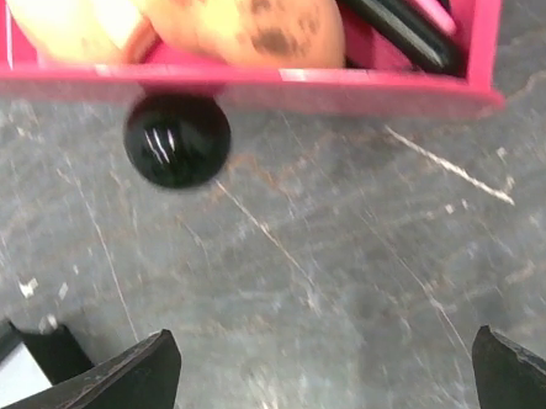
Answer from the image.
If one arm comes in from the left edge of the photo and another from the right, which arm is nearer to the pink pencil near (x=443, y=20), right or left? right
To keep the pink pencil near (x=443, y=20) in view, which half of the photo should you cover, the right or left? left
